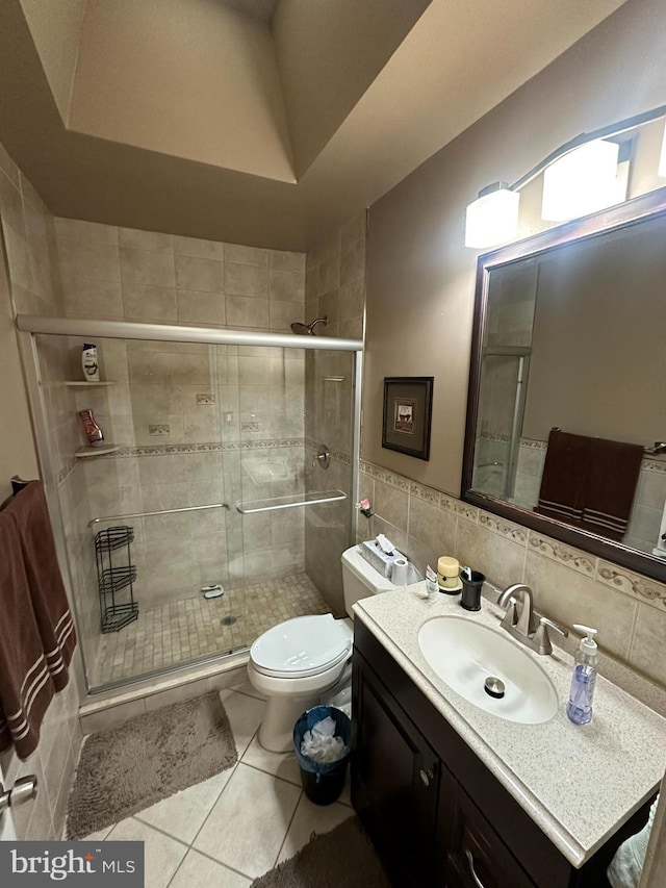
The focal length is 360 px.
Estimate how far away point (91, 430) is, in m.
2.072
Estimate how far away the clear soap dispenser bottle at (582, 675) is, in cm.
81.5
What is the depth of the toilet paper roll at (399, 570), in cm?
152.9
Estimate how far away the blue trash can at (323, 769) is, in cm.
138.0
